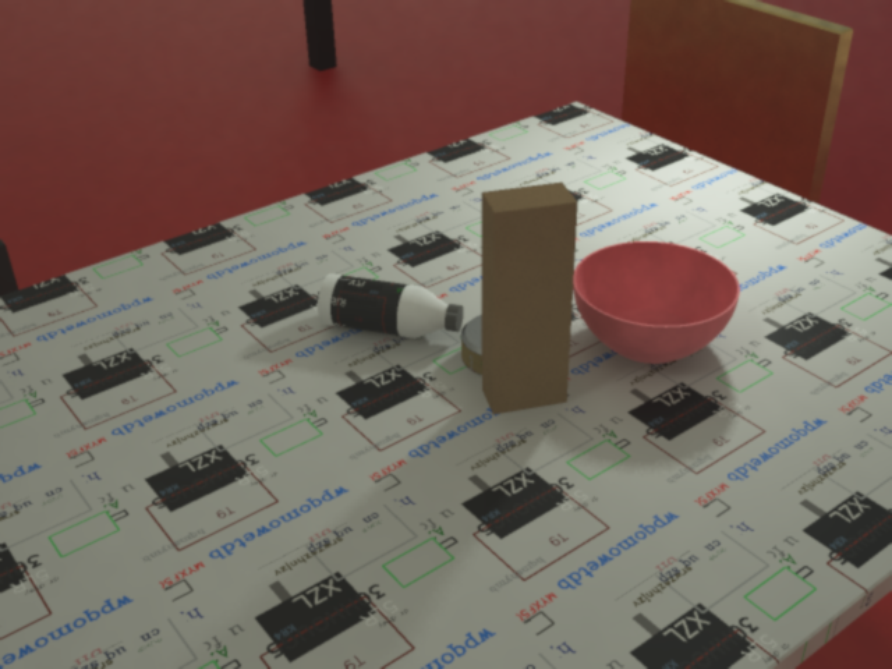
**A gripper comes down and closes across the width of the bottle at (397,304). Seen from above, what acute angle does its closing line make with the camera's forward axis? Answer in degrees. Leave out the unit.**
17

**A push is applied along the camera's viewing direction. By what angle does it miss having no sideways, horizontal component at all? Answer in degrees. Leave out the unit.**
56

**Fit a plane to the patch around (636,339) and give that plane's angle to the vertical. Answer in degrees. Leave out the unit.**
15

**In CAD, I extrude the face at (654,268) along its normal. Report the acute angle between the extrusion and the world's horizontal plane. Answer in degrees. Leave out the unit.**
22

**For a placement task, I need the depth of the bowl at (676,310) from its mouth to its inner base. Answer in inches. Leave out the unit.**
2.7

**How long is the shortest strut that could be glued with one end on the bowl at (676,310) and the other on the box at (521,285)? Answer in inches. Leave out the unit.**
1.7

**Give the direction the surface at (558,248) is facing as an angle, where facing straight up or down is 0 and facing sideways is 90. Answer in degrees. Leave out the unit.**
90

